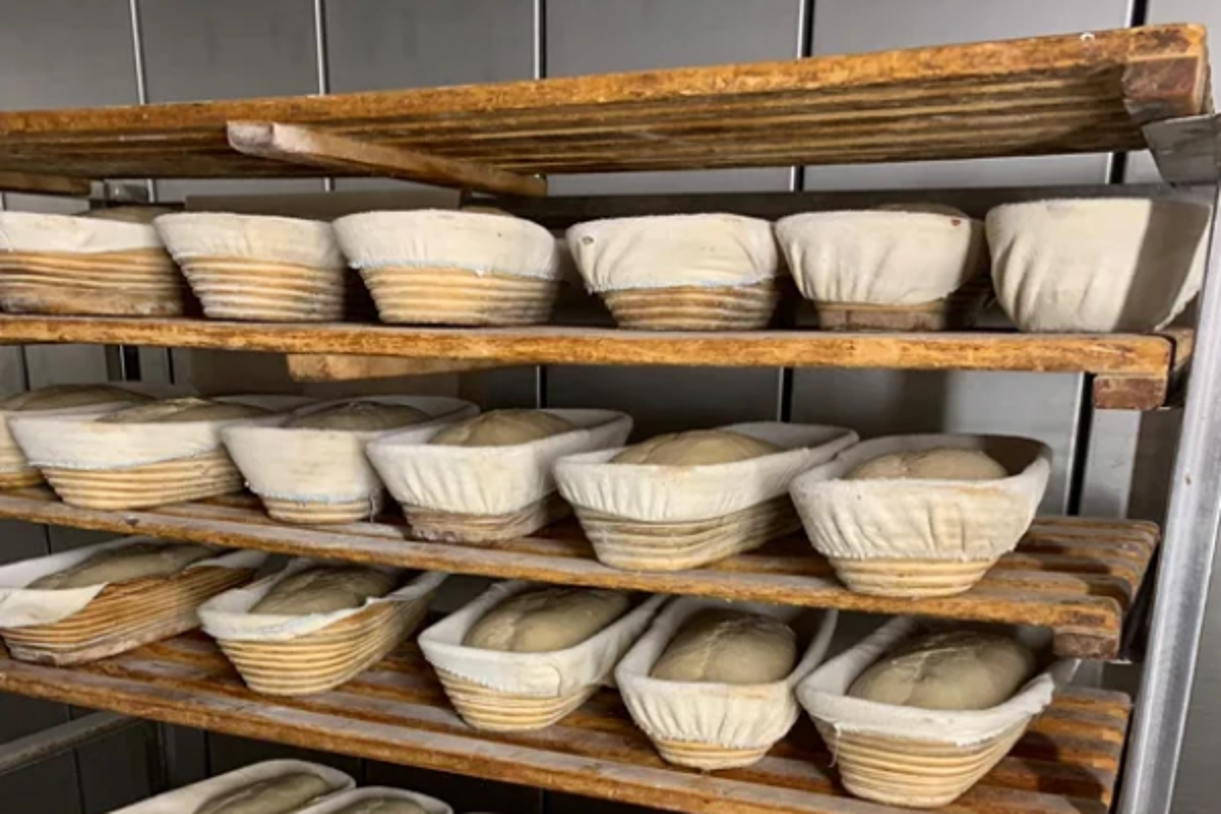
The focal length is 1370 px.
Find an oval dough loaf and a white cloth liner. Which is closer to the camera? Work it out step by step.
Oval dough loaf: pixel (949, 672), depth ≈ 118.1 cm
White cloth liner: pixel (127, 436), depth ≈ 137.0 cm
Comparison: 118.1 < 137.0
Closer: oval dough loaf
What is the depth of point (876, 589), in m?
1.121
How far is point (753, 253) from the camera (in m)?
1.172
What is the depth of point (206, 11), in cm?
176.8
